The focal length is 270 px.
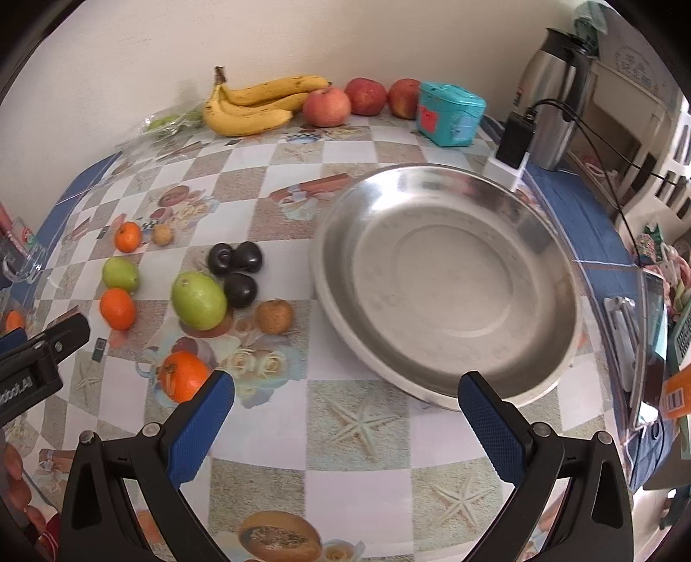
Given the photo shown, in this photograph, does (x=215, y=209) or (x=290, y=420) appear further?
(x=215, y=209)

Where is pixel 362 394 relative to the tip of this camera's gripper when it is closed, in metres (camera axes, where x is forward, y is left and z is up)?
(0.036, -0.011, -0.027)

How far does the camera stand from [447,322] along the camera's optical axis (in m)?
0.189

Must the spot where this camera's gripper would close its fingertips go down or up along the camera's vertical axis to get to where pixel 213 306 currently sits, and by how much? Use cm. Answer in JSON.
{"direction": "up", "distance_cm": 3.1}

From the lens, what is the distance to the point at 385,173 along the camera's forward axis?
0.230 metres

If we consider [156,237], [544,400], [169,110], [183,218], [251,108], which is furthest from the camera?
[169,110]

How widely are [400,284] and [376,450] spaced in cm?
12.4

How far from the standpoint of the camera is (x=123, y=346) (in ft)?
0.581

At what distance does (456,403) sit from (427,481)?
60 millimetres

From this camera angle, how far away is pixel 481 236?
0.763 feet

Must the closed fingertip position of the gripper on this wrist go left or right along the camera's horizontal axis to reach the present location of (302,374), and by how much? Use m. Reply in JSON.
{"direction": "left", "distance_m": 0.029}

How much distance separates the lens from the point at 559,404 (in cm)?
14.9

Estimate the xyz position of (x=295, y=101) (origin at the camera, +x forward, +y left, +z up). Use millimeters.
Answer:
(343, 80, 320)

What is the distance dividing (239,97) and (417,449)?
0.528 m

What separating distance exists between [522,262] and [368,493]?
0.784 ft

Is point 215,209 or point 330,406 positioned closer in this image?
point 330,406

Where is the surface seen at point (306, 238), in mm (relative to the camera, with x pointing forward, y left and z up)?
(232, 34, 52)

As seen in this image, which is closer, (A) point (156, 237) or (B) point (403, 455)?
(B) point (403, 455)

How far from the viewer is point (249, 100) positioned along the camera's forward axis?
342 mm

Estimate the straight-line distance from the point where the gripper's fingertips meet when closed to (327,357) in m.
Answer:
0.051

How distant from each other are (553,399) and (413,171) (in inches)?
9.66

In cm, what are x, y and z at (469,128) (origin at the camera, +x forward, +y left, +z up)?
(29.2, -17.9, 24.2)

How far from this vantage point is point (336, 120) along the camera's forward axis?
13.00 inches

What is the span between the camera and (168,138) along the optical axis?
15.44 inches

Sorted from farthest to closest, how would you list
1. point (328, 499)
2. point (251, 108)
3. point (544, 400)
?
point (251, 108) > point (544, 400) > point (328, 499)

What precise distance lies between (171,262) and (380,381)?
22.3cm

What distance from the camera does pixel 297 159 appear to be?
29.4cm
